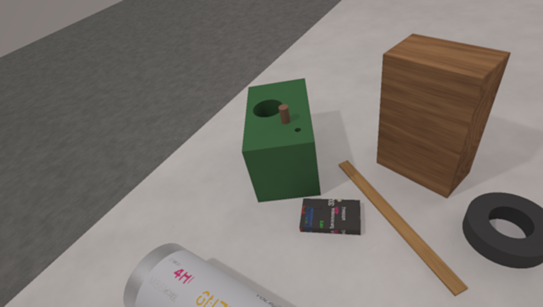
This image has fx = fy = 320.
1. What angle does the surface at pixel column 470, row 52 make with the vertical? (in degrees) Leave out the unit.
90
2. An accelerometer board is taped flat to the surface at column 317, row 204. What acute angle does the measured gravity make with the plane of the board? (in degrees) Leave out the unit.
90
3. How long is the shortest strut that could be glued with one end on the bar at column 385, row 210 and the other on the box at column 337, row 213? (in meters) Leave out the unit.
0.01
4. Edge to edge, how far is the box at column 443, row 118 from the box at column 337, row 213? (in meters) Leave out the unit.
0.06
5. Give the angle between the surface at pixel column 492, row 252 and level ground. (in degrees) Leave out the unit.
90
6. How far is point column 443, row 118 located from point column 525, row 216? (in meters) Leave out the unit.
0.11
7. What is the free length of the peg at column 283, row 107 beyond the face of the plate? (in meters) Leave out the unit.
0.02
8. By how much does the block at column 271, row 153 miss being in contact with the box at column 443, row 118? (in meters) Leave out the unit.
0.07
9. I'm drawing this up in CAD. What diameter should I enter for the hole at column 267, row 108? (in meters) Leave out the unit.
0.03
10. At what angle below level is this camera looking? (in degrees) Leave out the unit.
42
